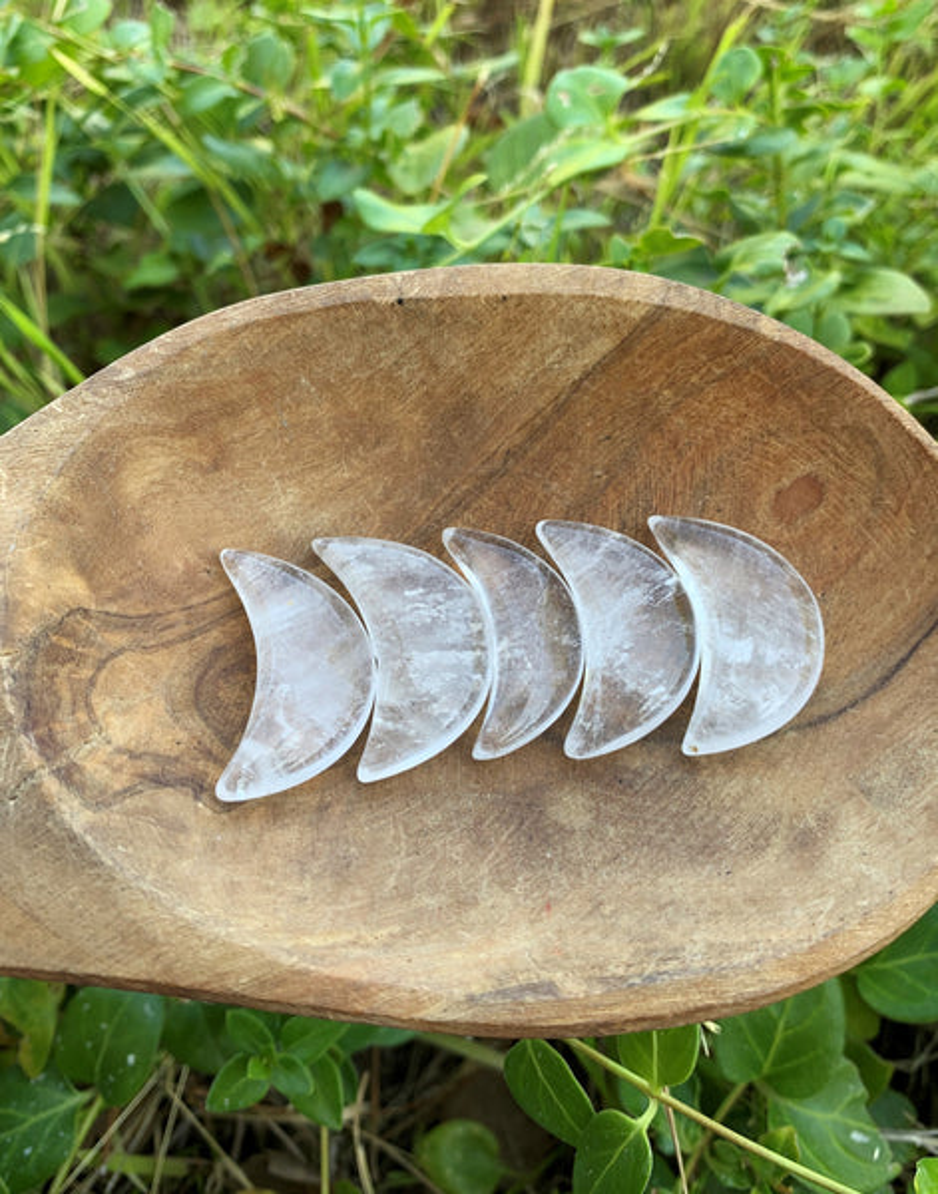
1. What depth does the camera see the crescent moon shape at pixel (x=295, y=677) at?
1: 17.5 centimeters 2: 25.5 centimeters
2
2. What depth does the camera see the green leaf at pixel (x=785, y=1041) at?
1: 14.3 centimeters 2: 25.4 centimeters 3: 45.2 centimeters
2
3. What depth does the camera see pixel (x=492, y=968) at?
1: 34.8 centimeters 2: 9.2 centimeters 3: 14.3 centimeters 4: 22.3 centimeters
4
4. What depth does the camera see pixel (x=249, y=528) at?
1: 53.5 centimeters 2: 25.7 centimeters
2
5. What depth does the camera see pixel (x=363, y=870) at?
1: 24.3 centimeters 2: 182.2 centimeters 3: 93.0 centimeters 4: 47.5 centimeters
1
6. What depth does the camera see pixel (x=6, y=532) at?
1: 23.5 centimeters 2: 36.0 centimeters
1
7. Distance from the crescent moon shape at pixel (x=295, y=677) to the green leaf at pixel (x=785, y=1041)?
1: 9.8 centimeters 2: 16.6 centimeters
1
